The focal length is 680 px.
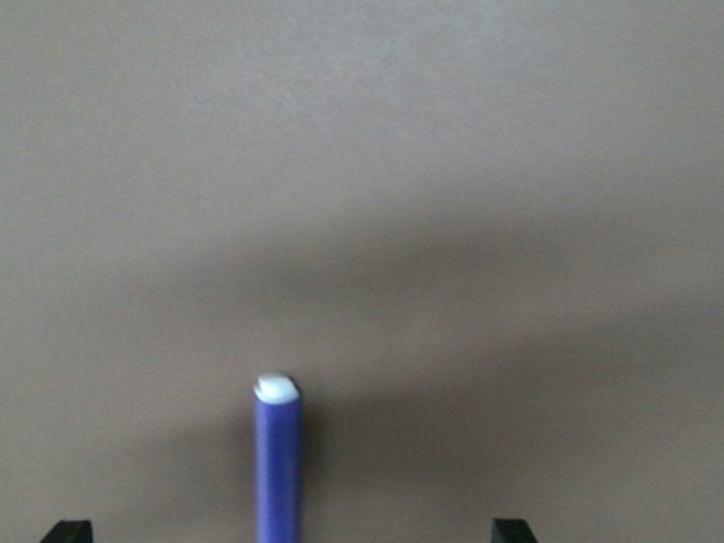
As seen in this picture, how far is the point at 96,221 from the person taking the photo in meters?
0.241

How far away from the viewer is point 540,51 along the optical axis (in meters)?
0.224

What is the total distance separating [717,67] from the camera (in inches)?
8.75

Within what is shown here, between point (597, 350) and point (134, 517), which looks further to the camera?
point (134, 517)

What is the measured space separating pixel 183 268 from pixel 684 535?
0.687 ft

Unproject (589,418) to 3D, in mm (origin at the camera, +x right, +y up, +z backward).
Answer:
(82, -53, -246)

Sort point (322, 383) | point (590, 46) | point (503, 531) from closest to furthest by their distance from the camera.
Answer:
point (503, 531) → point (590, 46) → point (322, 383)

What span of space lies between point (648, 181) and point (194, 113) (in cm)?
15.6

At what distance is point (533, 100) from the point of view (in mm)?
227

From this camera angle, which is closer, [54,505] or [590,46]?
[590,46]

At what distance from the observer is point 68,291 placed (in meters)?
0.246

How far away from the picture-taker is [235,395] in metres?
0.251

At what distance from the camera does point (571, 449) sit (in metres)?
0.248

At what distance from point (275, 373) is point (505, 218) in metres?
0.099

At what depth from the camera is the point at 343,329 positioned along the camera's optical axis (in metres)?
0.244

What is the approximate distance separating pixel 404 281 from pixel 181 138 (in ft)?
0.305

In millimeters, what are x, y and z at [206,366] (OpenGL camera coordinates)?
(-58, -35, -249)

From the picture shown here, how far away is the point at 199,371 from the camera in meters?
0.249

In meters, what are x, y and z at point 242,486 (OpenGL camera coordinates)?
(-0.046, -0.083, -0.257)

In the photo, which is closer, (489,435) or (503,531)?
(503,531)

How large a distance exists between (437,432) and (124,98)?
0.538ft

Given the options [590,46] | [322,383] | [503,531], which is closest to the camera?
[503,531]

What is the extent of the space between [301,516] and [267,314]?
0.081 metres
